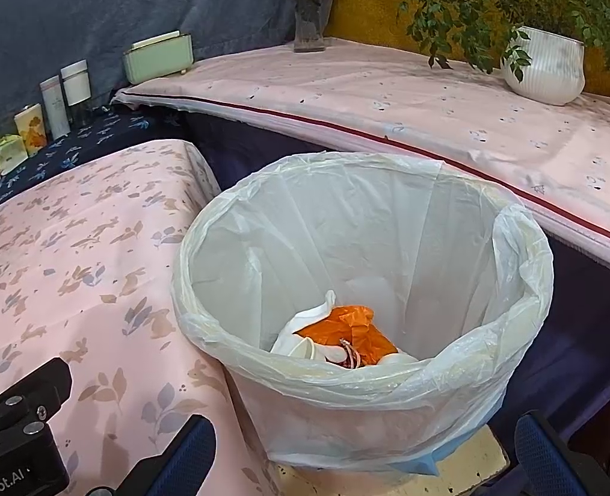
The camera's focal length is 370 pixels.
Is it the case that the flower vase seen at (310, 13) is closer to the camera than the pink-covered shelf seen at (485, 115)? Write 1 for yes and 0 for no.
0
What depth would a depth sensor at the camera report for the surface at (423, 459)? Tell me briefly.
Approximately 7.0 inches.
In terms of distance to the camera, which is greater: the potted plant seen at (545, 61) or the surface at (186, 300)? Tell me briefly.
The potted plant seen at (545, 61), I'd say.
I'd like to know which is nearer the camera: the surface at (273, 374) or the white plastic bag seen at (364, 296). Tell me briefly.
That would be the surface at (273, 374).
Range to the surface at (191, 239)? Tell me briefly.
9.7 inches or so.
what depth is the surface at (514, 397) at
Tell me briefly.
It's roughly 20.8 inches from the lens.
